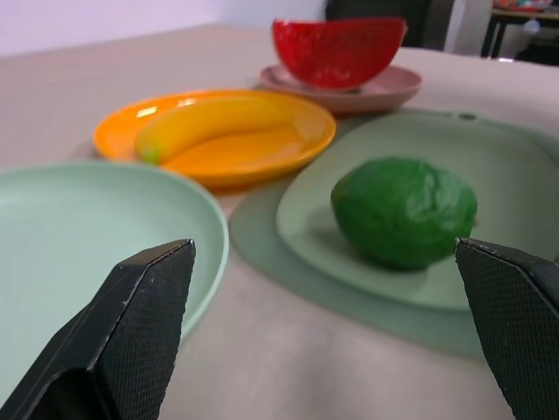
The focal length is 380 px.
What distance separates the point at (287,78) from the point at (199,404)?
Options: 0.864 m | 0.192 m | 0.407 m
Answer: 0.407 m
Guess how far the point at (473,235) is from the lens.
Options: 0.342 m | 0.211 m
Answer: 0.211 m
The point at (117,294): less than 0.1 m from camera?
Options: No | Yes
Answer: Yes
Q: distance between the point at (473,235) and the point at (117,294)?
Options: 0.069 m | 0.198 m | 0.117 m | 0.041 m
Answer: 0.198 m
